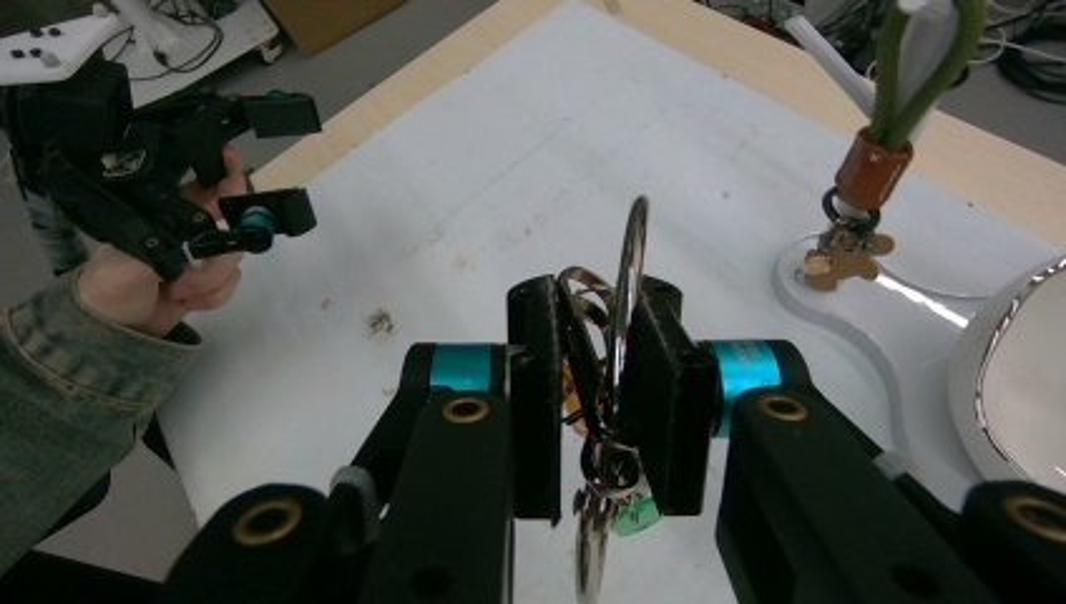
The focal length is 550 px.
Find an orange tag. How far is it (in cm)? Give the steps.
Pixel: (871, 169)
Edge pixels: (846, 156), (895, 181)
Span in pixels = √((895 - 846)² + (181 - 156)²) = 55 px
True span ≈ 2.2 cm
Distance from the camera = focal length × true span / span in pixels = 550 × 2.2 / 55 = 22.0 cm
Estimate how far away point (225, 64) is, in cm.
166.0
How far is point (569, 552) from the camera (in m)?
0.296
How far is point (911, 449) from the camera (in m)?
0.274
